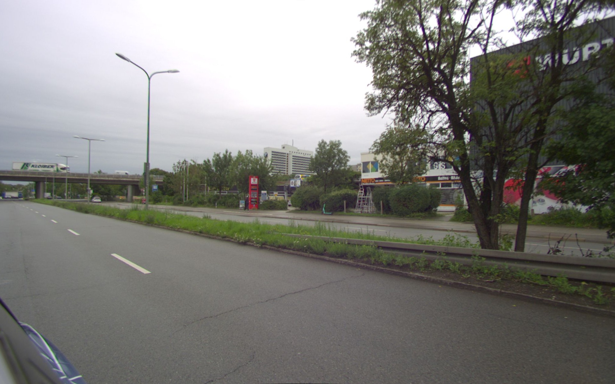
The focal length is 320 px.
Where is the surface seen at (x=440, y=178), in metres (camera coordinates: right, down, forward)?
(16.52, -1.47, 38.30)

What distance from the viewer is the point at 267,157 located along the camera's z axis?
44506 millimetres

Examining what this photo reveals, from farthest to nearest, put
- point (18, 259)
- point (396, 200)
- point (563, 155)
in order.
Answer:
point (396, 200) > point (18, 259) > point (563, 155)

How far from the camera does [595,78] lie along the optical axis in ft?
14.0

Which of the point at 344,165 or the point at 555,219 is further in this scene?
the point at 344,165

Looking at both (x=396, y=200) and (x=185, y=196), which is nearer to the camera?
(x=396, y=200)

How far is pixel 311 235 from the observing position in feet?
26.5

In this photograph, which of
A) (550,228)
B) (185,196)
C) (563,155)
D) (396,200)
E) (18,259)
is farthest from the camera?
(185,196)

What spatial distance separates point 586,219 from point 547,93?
55.3 feet

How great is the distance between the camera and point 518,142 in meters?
5.12

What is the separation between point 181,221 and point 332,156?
65.5ft

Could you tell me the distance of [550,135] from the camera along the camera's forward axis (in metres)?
5.06

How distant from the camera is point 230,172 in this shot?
44.3m

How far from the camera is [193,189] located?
56958 millimetres

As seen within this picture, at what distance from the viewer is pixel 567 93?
14.6ft

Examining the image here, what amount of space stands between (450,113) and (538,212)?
2062 cm

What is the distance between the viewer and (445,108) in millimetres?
6076

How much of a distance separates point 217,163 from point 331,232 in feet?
145

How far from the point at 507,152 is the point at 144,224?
16.6 metres

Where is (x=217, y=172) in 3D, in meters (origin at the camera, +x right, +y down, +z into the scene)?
(-13.10, -2.80, 48.73)

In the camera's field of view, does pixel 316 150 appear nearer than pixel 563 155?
No

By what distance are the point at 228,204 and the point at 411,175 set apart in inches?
1089

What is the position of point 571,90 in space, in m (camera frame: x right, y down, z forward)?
(3.93, -1.43, 4.66)
